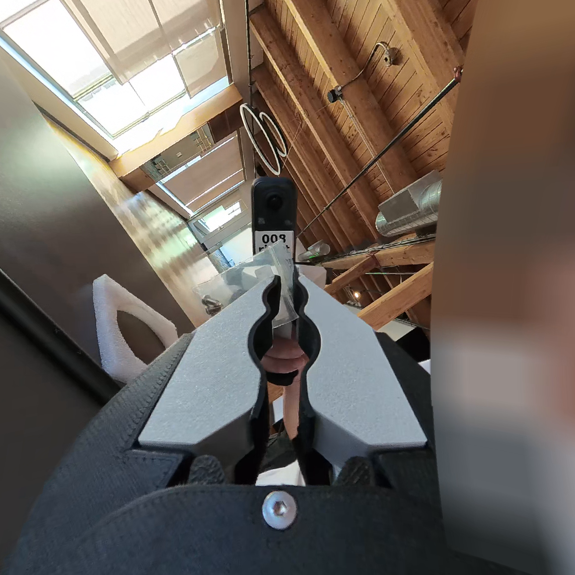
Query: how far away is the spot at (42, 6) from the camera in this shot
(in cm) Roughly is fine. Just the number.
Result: 331
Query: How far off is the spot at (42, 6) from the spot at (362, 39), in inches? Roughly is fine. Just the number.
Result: 132
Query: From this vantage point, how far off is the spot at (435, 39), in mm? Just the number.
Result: 2352
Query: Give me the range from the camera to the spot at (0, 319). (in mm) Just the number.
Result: 177
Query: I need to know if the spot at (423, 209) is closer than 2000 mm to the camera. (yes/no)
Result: no
